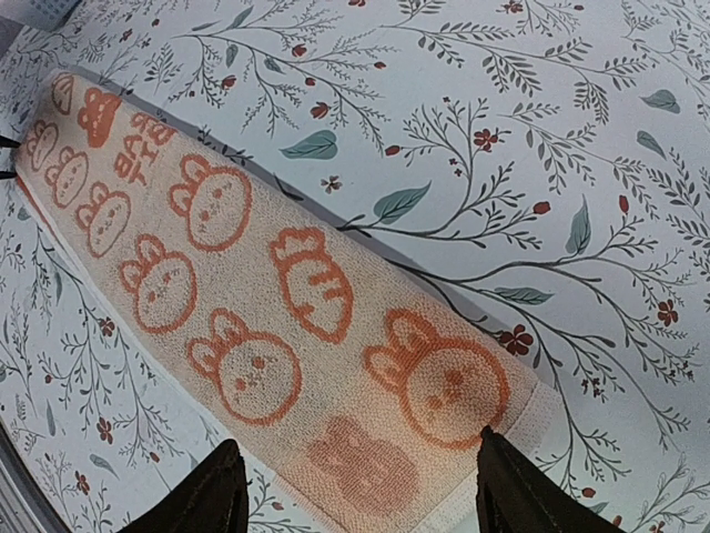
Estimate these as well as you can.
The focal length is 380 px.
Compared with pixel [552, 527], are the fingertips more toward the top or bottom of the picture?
top
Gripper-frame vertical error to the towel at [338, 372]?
down: 0.036 metres
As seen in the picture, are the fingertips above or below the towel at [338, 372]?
below
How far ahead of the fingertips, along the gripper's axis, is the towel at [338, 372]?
around 0.077 metres
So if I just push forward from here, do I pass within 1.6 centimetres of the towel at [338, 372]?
no
